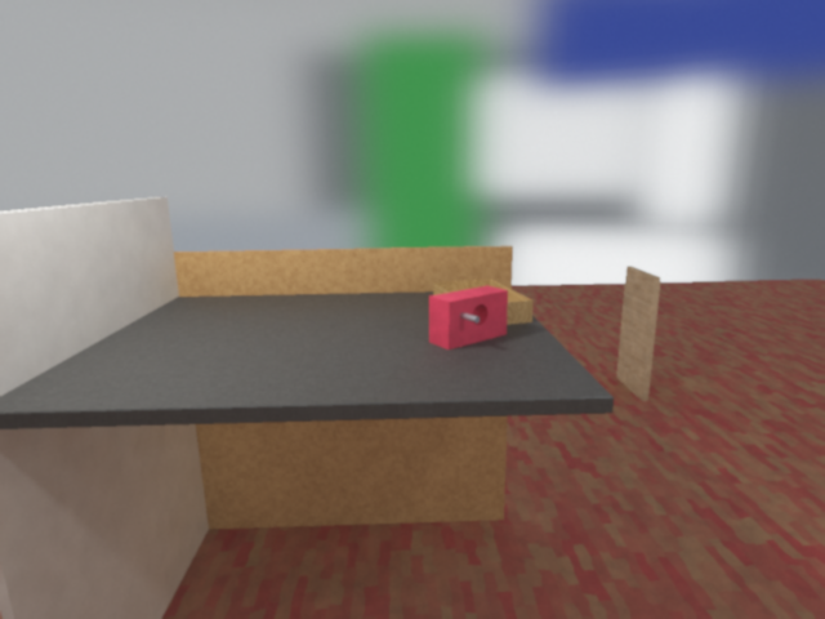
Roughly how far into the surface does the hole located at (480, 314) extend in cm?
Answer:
roughly 2.7 centimetres
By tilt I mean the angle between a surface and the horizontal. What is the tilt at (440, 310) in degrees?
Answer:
roughly 90 deg
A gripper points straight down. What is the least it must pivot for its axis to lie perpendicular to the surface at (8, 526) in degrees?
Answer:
roughly 90 deg
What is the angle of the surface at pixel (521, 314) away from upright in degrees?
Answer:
roughly 0 deg
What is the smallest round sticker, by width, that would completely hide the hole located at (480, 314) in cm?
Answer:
roughly 4.6 centimetres
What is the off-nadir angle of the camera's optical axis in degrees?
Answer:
roughly 76 deg
